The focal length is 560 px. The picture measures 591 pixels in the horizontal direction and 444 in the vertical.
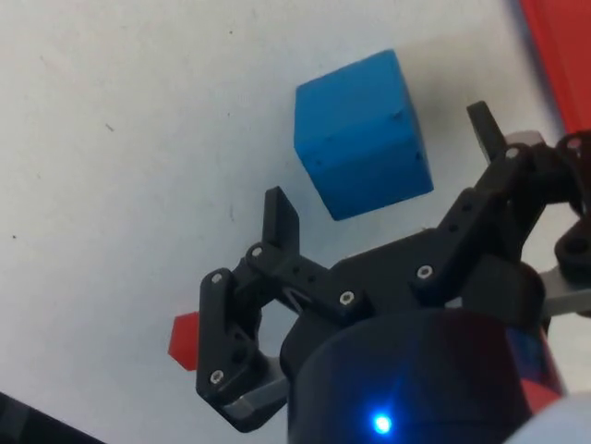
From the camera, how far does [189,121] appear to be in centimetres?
29.1

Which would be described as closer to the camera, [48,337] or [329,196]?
[329,196]

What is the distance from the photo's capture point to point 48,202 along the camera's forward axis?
1.090 feet

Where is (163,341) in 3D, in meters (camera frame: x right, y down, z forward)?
(-0.103, 0.085, 0.436)

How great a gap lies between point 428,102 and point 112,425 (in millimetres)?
431

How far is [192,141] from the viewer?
0.300 meters

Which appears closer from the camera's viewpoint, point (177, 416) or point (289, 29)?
point (289, 29)

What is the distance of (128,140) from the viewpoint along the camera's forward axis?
0.983 ft

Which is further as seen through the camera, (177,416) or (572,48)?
(177,416)

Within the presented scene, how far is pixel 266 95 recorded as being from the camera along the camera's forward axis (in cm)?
28.0

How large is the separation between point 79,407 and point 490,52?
0.451 meters

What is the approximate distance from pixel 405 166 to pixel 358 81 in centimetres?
4.4

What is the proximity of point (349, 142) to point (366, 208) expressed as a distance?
0.125 ft

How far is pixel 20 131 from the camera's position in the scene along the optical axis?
29.7cm

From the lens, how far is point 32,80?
0.902ft

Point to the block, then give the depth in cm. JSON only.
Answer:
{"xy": [362, 131], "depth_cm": 23.4}

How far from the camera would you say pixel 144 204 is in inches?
13.12

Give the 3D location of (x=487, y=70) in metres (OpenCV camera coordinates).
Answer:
(0.090, -0.077, 0.269)
